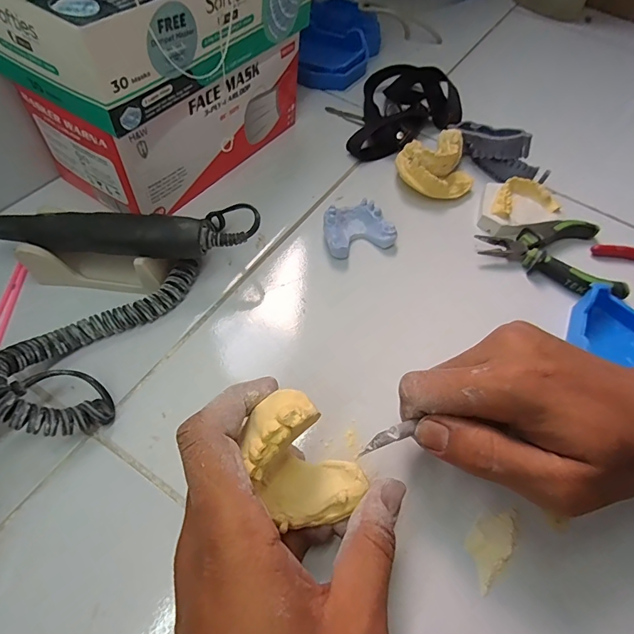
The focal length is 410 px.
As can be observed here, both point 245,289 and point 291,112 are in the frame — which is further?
point 291,112

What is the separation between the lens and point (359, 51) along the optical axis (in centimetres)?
46.3

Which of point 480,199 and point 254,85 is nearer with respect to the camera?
point 254,85

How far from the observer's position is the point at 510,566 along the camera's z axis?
217 mm

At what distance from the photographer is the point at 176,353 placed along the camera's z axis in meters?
0.271

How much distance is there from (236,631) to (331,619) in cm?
3.5

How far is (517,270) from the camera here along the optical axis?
335 millimetres

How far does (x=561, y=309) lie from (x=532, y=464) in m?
0.182

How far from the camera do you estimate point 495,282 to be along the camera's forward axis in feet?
1.083

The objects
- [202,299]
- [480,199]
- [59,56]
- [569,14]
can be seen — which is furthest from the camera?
[569,14]

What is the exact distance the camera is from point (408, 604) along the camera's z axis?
0.680ft

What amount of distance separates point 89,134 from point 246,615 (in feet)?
0.918

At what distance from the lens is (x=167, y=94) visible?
25.8cm

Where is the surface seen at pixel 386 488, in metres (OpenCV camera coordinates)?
(0.034, 0.083, 0.196)

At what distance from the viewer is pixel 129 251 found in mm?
270

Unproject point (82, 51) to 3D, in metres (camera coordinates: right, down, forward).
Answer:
(-0.119, -0.135, 0.205)

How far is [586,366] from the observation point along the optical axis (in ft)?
0.669

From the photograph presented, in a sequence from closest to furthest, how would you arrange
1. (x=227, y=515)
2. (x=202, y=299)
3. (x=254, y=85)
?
(x=227, y=515), (x=202, y=299), (x=254, y=85)

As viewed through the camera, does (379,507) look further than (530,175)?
No

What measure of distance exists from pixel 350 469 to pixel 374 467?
0.154ft

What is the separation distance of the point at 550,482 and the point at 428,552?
0.264 feet

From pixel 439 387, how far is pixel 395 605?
11.4cm

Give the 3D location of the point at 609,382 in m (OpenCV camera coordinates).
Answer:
(0.144, 0.032, 0.200)
